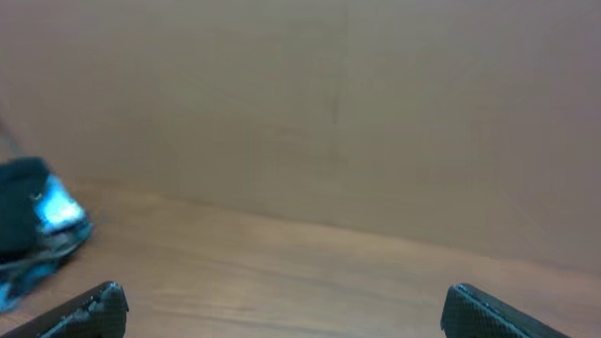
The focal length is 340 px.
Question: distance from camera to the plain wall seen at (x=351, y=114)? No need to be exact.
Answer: 63 cm.

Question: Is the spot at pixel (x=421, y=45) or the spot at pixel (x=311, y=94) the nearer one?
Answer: The spot at pixel (x=421, y=45).

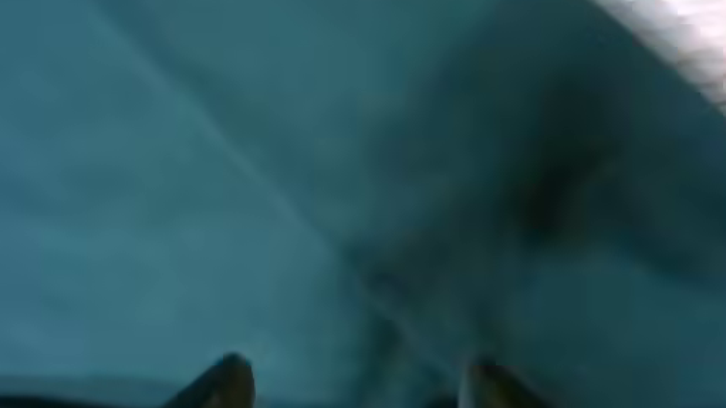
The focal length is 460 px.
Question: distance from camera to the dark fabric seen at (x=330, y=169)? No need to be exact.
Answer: 13 cm.

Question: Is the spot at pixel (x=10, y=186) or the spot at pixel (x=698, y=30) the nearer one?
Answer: The spot at pixel (x=698, y=30).

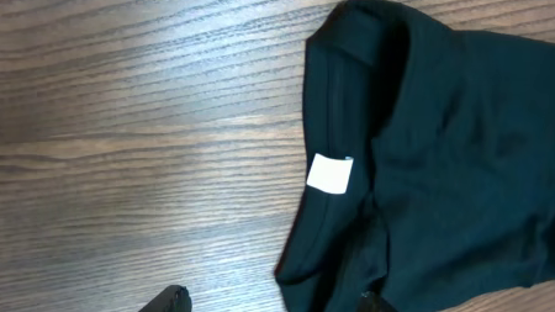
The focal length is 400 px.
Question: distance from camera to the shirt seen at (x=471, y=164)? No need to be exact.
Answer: 33 cm.

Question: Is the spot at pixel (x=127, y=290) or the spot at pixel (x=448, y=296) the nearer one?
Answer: The spot at pixel (x=127, y=290).

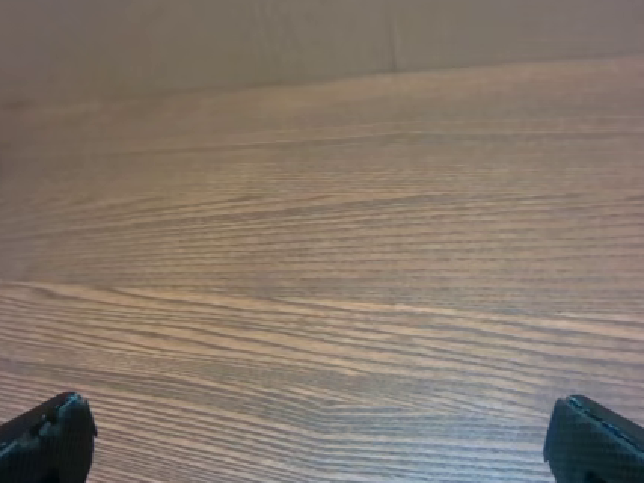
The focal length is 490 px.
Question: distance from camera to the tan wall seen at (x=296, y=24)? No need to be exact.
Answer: 59 cm.

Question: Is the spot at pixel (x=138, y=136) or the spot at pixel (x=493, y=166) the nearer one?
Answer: The spot at pixel (x=493, y=166).

